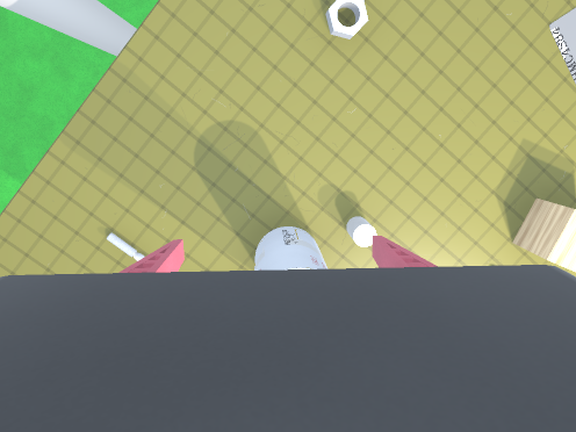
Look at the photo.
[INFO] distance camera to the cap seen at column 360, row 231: 37.9cm.
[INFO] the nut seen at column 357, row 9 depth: 35.0cm.
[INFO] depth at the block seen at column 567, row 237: 37.1cm.
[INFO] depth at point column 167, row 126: 37.5cm.
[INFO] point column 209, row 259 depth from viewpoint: 40.9cm.
